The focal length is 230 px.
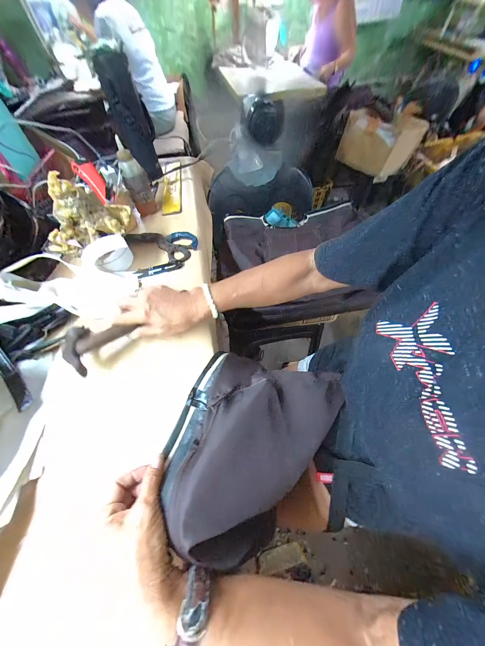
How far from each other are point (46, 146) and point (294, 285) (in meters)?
0.81

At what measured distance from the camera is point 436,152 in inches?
75.84

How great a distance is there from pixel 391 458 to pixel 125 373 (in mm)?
366

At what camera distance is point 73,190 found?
0.35m

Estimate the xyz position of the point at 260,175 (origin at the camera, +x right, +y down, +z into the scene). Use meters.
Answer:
(0.058, -0.486, 0.744)

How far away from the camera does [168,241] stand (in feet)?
1.61

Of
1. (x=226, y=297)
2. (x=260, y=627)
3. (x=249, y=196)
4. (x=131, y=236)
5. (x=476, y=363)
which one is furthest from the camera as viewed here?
(x=249, y=196)

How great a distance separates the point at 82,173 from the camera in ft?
1.55

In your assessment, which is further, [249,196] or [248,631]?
[249,196]

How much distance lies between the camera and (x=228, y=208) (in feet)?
2.79

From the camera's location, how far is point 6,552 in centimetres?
23.8

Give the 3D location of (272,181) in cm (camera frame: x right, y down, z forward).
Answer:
(10.3, -48.6, 77.6)

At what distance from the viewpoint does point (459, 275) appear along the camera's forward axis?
0.569 feet

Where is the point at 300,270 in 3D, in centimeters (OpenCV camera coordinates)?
(8.5, -7.7, 32.9)

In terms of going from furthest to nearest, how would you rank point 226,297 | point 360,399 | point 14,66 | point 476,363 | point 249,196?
1. point 14,66
2. point 249,196
3. point 226,297
4. point 360,399
5. point 476,363

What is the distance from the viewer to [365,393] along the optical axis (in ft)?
0.85

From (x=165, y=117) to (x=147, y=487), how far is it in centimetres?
216.2

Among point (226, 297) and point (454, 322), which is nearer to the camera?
point (454, 322)

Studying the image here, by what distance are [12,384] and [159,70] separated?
1.95m

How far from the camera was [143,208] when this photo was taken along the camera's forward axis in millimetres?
532

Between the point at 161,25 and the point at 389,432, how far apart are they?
2.62 metres

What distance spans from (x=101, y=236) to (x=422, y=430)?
519 millimetres
